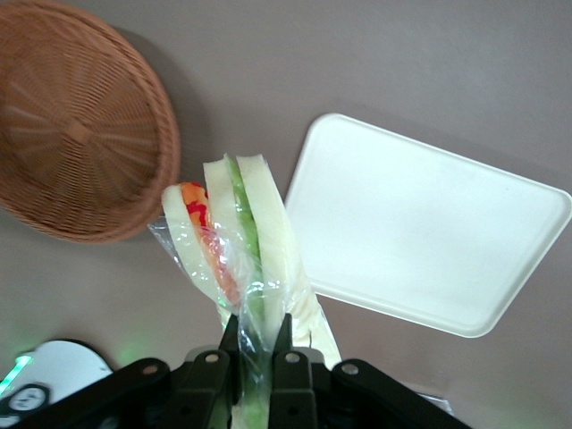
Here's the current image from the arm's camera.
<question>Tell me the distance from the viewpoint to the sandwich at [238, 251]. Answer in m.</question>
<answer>0.154</answer>
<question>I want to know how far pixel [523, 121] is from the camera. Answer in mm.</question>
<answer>439</answer>
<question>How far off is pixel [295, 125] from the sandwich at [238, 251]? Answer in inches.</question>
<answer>13.2</answer>
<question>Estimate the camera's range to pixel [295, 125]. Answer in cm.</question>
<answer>45.8</answer>
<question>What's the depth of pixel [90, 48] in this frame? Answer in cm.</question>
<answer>42.4</answer>
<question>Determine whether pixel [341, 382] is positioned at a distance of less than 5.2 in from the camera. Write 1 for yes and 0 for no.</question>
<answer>1</answer>
